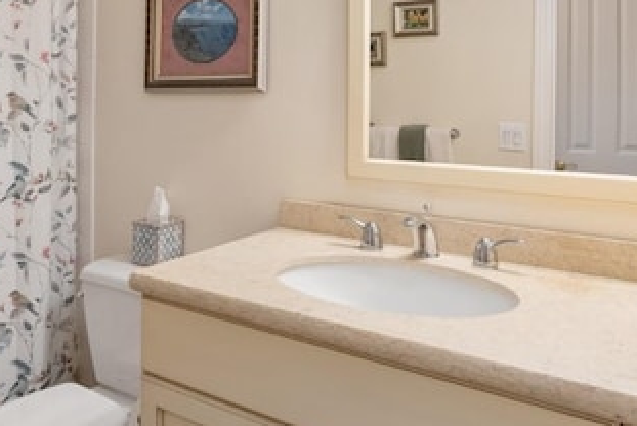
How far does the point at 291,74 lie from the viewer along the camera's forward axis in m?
1.57

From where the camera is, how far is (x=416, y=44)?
4.67ft

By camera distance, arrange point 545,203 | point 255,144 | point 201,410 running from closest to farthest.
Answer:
point 201,410
point 545,203
point 255,144

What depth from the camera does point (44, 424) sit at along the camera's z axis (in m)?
1.46

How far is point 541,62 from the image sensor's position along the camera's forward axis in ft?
4.30

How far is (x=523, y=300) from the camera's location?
44.7 inches

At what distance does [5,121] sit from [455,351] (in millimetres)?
1445

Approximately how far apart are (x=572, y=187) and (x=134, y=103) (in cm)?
128

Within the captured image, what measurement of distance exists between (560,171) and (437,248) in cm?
30

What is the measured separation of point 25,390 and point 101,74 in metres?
1.04

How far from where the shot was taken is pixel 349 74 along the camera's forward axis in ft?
4.87

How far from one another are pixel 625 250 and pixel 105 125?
151 cm

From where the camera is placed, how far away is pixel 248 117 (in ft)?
5.44

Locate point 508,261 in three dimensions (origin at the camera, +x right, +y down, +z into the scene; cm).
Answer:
(39, 9, 136)

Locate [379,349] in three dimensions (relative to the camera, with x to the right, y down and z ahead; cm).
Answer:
(8, 19, 93)

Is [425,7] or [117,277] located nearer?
[425,7]

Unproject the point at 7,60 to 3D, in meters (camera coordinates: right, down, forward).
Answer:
(-0.94, -0.45, 1.65)

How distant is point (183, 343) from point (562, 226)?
80cm

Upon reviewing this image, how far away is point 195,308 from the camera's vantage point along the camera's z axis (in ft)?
3.61

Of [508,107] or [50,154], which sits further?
[50,154]

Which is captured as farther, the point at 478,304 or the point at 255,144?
the point at 255,144

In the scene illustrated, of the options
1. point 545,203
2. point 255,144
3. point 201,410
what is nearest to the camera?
point 201,410

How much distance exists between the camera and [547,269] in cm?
132
